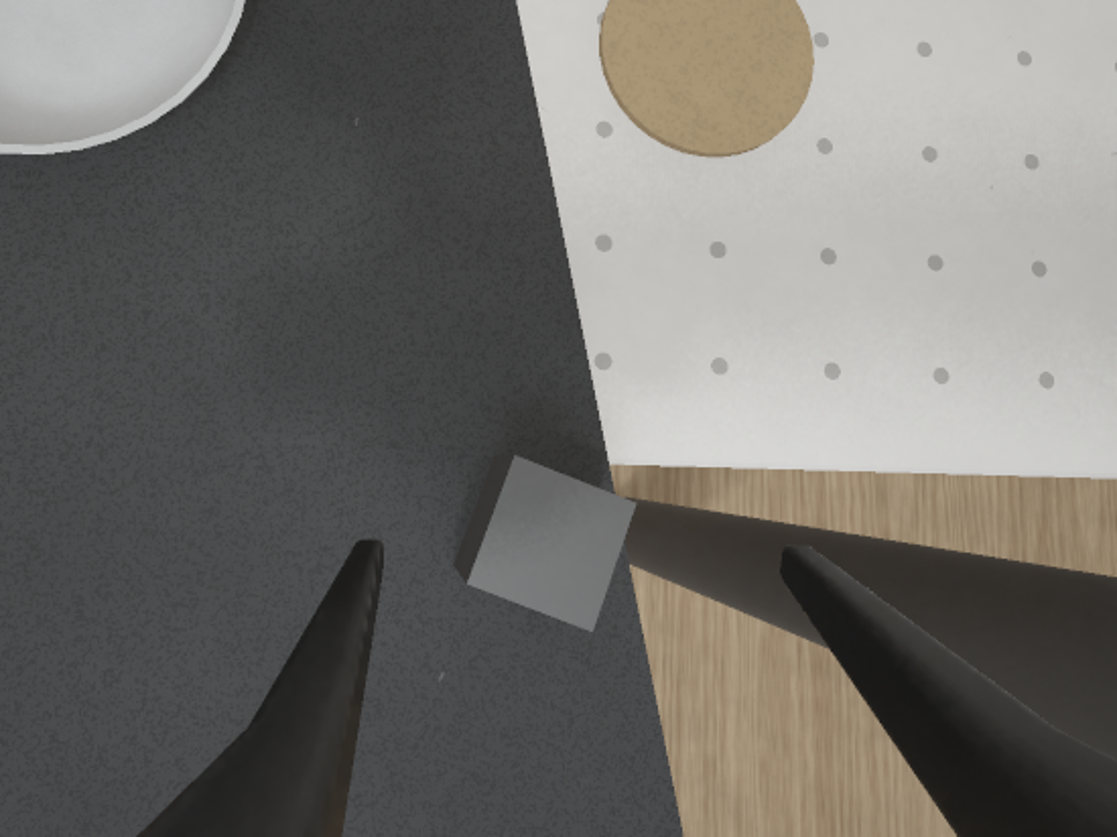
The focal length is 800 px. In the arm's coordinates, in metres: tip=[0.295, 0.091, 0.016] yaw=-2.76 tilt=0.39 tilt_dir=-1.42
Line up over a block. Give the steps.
Block: pixel (545, 541)
Where the gripper would land: (499, 517)
Gap right in the picture: about 0.014 m
Gap up in the picture: about -0.007 m
Picture right, in the arm's axes = (cos(yaw), sin(yaw)) = (cos(-2.76), sin(-2.76)) = (-0.928, -0.372)
Picture up, in the arm's axes = (-sin(yaw), cos(yaw)) = (0.372, -0.928)
Move = gap right * picture right + gap up * picture up = 0.014 * (-0.928, -0.372) + (-0.007) * (0.372, -0.928) = (-0.016, 0.001) m
New position = tip + move = (0.295, 0.091) + (-0.016, 0.001) = (0.279, 0.092) m
Length of the move = sqrt((-0.016)^2 + 0.001^2) = 0.016 m
Already lined up (within 0.02 m)? 0.016 < 0.02, so yes
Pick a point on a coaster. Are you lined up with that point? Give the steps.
Coaster: pixel (705, 51)
Where the gripper would land: (499, 517)
Gap right in the picture: about 0.087 m
Gap up in the picture: about 0.179 m
Picture right, in the arm's axes = (cos(yaw), sin(yaw)) = (cos(-2.76), sin(-2.76)) = (-0.928, -0.372)
Picture up, in the arm's axes = (-sin(yaw), cos(yaw)) = (0.372, -0.928)
Move = gap right * picture right + gap up * picture up = 0.087 * (-0.928, -0.372) + 0.179 * (0.372, -0.928) = (-0.014, -0.198) m
New position = tip + move = (0.295, 0.091) + (-0.014, -0.198) = (0.281, -0.107) m
Length of the move = sqrt((-0.014)^2 + (-0.198)^2) = 0.198 m
Lined up (within 0.02 m)? 0.198 >= 0.02, so no
